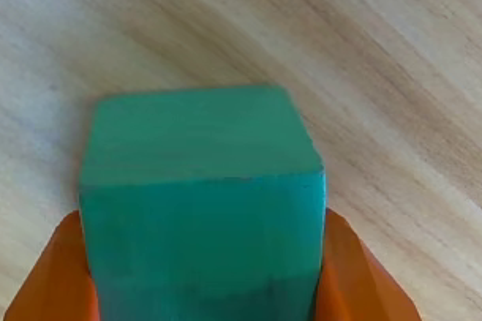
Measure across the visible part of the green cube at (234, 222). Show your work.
Actual size ≈ 4.0 cm
Edge pixels: (84, 232), (322, 217)
Size in the image = √((322 - 84)² + (232 - 217)²) = 238 px
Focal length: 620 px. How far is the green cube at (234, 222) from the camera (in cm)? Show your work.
Distance = focal length · actual size / size in the image = 620 · 4.0 / 238 = 10.4 cm
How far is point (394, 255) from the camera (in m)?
0.158
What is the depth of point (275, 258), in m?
0.109
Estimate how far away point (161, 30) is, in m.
0.129
